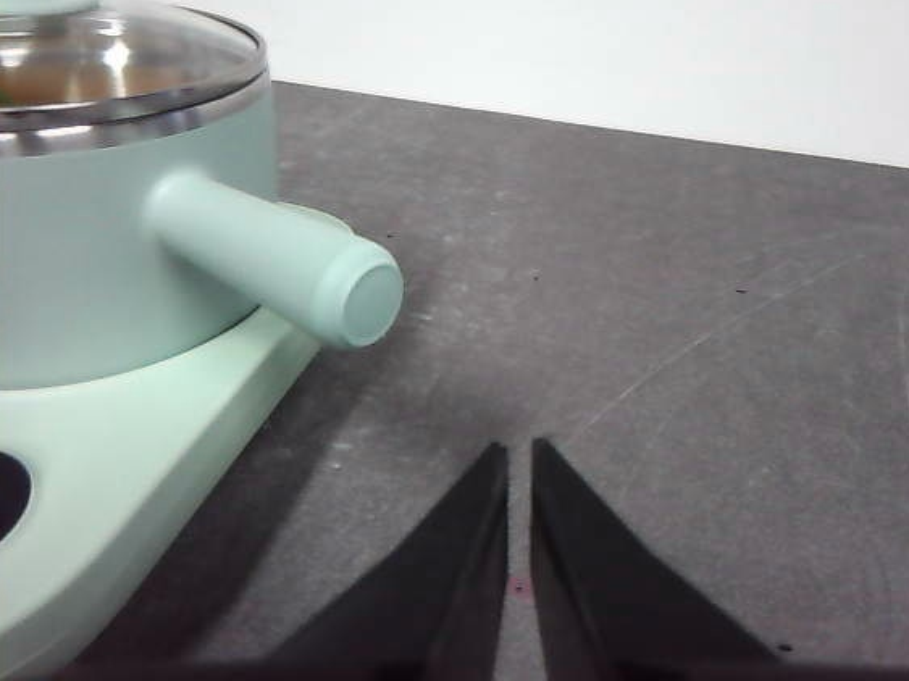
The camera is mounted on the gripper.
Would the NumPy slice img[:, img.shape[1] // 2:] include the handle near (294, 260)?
no
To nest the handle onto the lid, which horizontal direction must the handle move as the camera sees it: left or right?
left
